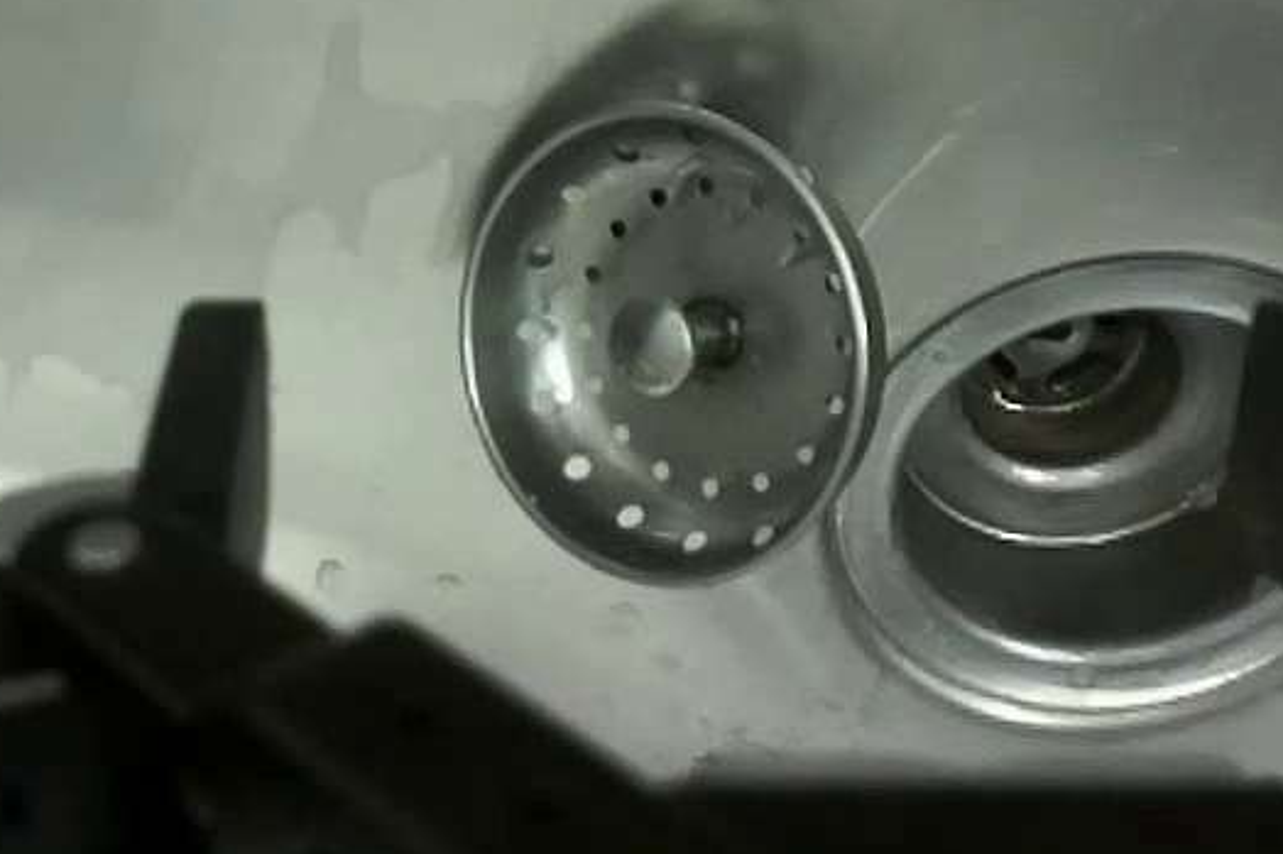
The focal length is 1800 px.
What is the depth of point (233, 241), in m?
0.339
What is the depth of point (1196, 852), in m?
0.090
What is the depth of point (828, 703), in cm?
38.3
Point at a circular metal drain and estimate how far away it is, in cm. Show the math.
Position in the image: (672, 334)
Opposite edges: (518, 169), (814, 514)
Size in the image = √((814 − 518)² + (514 − 169)²) = 455 px
True size ≈ 7.9 cm
Distance = focal length × true size ÷ size in the image = 1800 × 7.9 ÷ 455 = 31.3 cm
